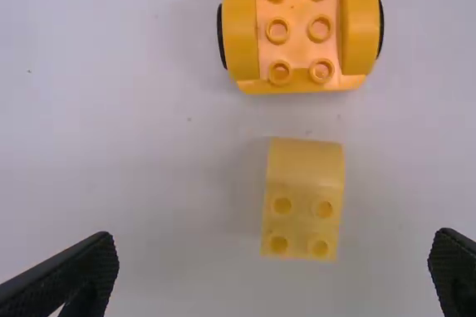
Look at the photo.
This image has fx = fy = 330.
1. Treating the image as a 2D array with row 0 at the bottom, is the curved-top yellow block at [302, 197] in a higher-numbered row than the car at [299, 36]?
No
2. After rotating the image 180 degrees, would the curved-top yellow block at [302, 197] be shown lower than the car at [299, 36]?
No
